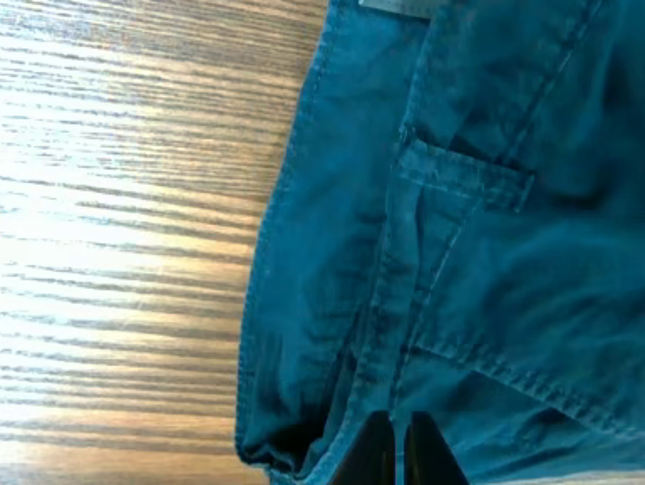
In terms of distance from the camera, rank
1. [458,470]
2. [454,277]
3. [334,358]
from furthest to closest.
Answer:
[334,358], [454,277], [458,470]

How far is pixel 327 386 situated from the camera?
7.53 inches

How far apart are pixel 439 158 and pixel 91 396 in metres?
0.145

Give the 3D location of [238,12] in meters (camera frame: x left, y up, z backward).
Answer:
(0.020, 0.055, -0.136)

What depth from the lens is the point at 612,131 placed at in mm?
145

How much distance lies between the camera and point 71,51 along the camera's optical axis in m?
0.138

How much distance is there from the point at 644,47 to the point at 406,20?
0.219ft

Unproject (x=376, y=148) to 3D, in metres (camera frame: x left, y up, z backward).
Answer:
(-0.015, 0.026, -0.152)

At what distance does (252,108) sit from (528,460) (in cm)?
16.5

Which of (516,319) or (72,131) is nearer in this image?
(72,131)

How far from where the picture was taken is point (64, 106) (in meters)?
0.145

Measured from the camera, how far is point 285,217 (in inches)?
6.42

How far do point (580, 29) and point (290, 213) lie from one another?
0.093 m

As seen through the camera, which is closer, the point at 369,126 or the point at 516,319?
the point at 369,126

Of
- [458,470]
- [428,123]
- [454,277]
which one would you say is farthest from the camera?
[454,277]

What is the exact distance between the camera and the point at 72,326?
0.597 feet

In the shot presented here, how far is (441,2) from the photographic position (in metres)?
0.130

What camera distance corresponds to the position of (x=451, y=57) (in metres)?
0.131

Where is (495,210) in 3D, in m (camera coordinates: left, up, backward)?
(-0.049, 0.009, -0.150)

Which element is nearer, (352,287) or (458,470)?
(458,470)

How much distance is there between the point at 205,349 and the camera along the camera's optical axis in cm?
19.3

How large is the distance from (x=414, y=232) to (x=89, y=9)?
0.096 metres
